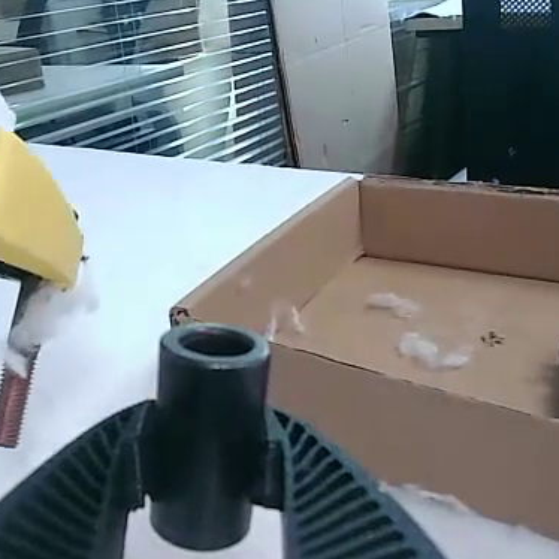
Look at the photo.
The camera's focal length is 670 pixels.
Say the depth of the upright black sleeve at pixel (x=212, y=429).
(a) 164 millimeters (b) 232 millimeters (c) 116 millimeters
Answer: (c)
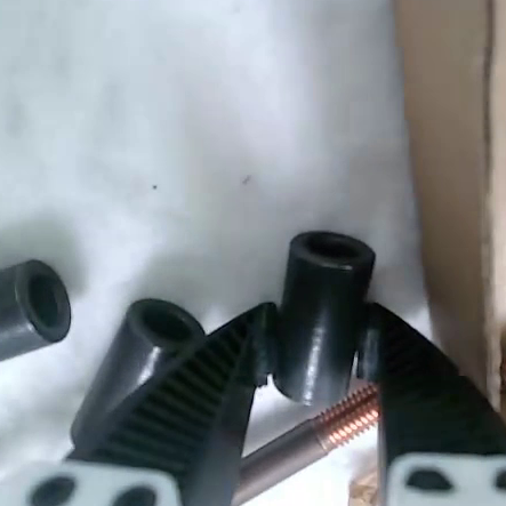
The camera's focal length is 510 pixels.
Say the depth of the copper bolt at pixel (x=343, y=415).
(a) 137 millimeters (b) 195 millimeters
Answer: (a)
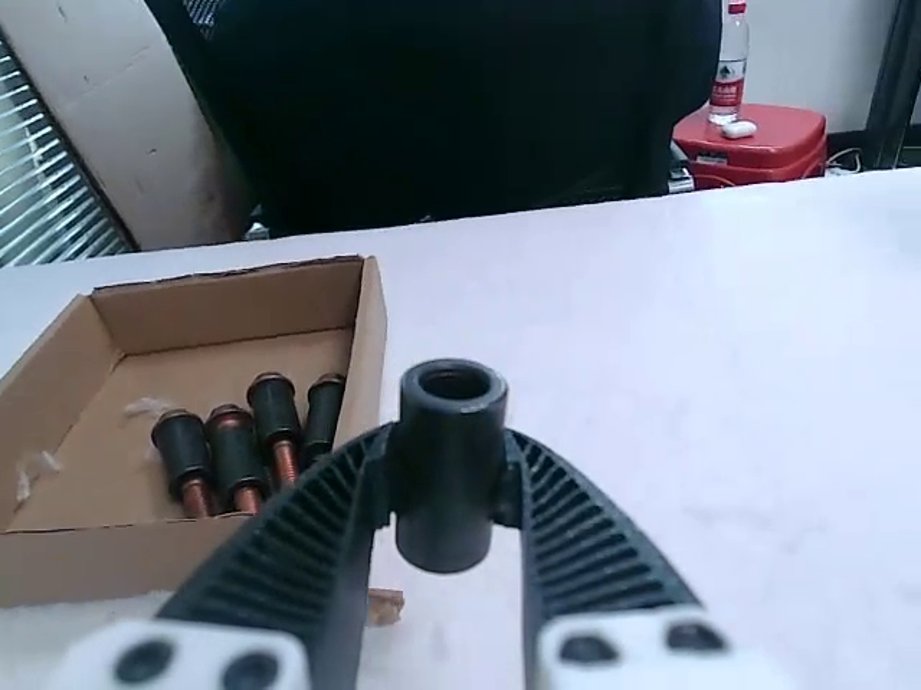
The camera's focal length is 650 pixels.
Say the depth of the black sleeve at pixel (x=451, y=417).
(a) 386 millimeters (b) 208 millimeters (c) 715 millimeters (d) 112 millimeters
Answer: (d)
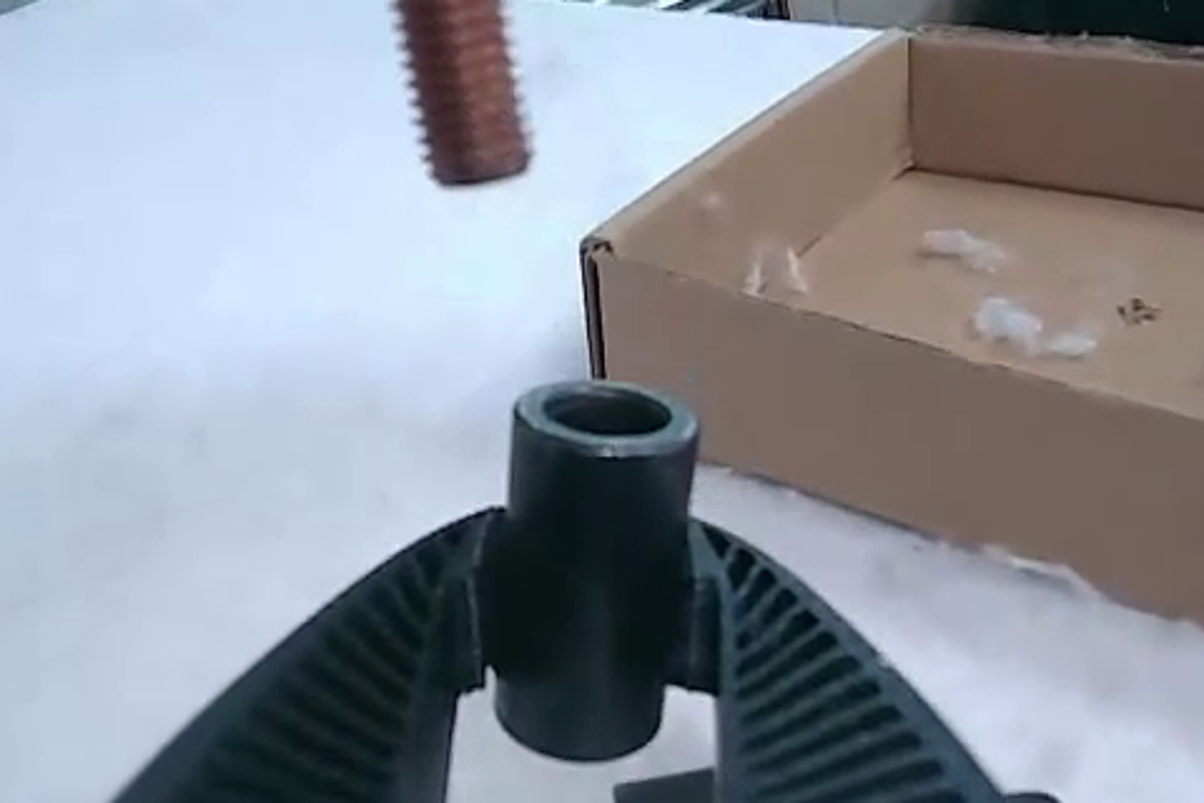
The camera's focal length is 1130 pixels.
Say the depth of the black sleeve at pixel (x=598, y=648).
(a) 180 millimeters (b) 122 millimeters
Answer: (b)
